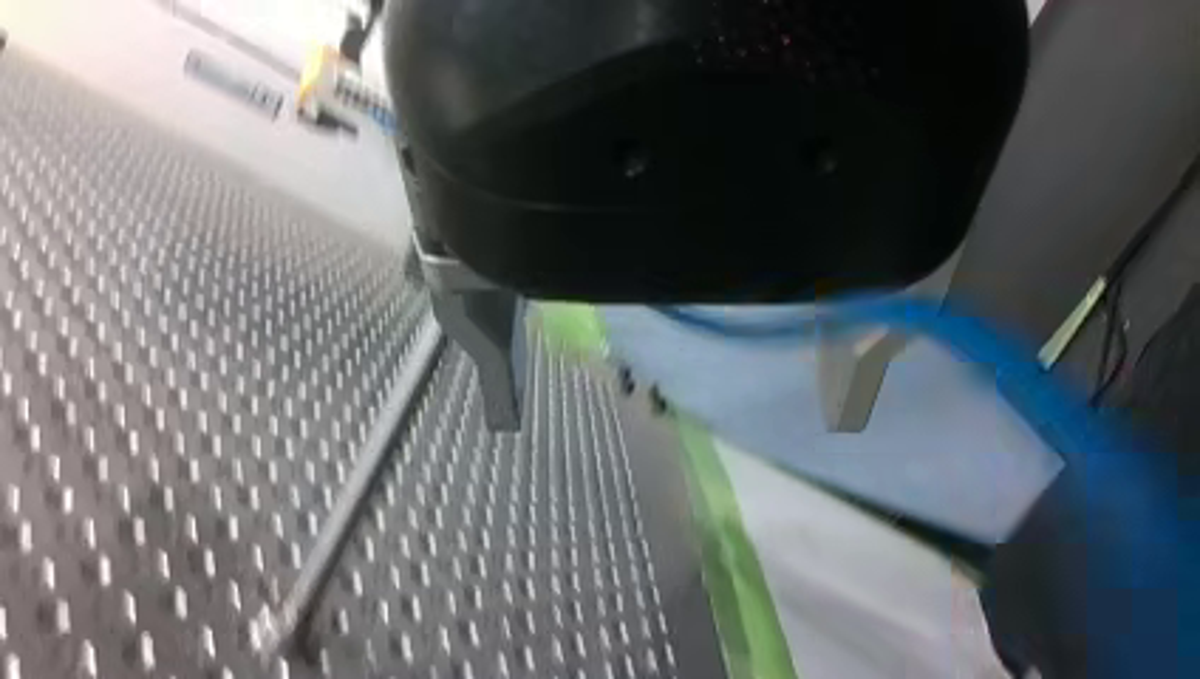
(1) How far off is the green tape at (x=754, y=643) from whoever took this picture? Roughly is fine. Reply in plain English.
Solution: The camera depth at the green tape at (x=754, y=643) is 379mm.
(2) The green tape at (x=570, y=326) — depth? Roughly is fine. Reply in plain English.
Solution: The depth of the green tape at (x=570, y=326) is 730mm.
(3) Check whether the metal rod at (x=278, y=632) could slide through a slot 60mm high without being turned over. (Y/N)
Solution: N.
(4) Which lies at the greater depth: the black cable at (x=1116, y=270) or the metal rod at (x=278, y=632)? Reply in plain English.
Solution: Of the black cable at (x=1116, y=270) and the metal rod at (x=278, y=632), the one sitting further away is the black cable.
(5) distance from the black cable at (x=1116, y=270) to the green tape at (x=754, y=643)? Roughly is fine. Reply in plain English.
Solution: Straight-line distance, the black cable at (x=1116, y=270) to the green tape at (x=754, y=643): 900mm.
